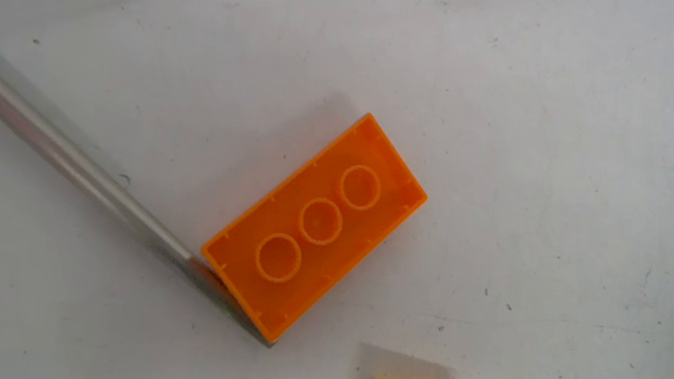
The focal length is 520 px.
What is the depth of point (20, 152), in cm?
13.9
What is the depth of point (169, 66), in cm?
15.4
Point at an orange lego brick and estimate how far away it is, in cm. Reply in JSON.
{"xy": [311, 230], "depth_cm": 15.2}
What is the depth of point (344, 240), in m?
0.153
